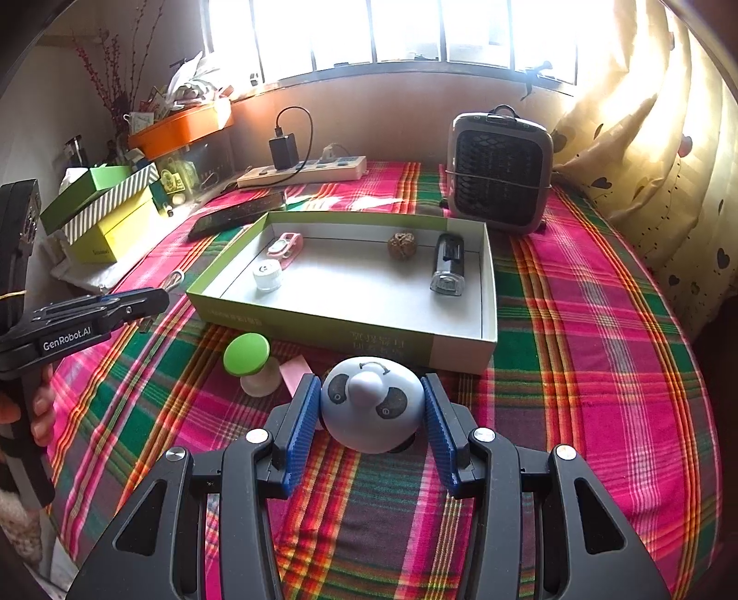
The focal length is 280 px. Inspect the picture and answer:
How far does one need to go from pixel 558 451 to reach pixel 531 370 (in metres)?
0.123

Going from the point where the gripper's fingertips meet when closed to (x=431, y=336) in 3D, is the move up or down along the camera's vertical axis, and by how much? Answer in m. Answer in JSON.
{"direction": "up", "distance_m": 0.021}

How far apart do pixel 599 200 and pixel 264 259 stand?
2.017 feet

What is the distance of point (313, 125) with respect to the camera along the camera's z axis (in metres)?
0.538

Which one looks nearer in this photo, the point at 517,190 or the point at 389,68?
the point at 517,190

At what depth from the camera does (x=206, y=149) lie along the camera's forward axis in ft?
1.686

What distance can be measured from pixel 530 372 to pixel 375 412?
5.11 inches

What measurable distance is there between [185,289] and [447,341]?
285mm

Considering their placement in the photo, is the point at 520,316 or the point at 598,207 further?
the point at 598,207

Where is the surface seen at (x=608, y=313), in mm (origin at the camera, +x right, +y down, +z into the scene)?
(228, 3, 196)

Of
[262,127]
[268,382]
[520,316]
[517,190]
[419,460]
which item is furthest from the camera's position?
[262,127]

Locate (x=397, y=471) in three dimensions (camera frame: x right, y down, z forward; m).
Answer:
(0.017, 0.089, 0.138)

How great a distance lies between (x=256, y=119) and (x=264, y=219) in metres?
0.470

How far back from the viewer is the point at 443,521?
0.373 feet

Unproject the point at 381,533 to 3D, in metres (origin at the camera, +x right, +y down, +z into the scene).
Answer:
(0.007, 0.115, 0.113)

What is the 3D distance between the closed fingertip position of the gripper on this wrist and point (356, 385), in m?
0.024

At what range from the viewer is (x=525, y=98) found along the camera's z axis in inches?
14.43

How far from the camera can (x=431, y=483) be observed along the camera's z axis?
130mm

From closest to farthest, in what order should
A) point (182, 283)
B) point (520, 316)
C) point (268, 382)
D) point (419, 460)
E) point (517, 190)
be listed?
1. point (419, 460)
2. point (268, 382)
3. point (520, 316)
4. point (517, 190)
5. point (182, 283)

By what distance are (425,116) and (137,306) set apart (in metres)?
0.571

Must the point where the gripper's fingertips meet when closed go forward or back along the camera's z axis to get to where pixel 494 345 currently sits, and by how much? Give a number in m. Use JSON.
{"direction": "forward", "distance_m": 0.020}

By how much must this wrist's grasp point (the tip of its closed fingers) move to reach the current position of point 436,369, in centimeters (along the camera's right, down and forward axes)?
(4.5, 0.3, 5.3)

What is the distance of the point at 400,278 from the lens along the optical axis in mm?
249

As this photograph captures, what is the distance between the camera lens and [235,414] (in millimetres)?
169

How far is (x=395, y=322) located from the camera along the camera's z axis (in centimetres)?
21.3

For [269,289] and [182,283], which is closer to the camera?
[269,289]

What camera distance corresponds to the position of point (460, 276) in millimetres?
217
